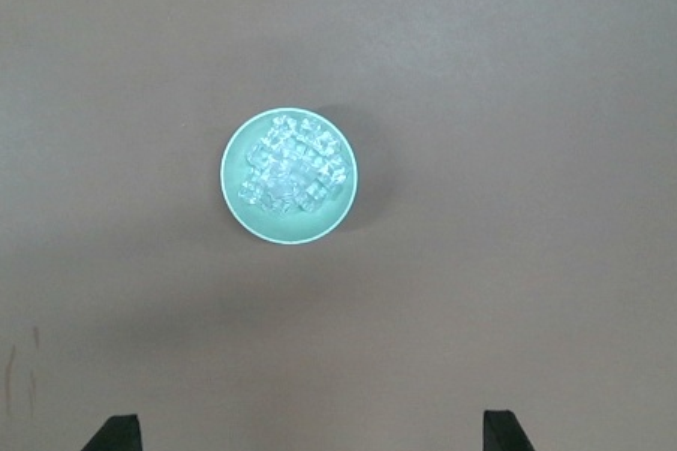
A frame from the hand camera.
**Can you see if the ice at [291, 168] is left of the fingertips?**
Yes

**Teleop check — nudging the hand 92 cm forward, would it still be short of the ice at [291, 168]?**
No

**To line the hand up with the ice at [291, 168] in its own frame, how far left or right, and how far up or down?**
Left by 4.6 cm / up by 5.4 cm

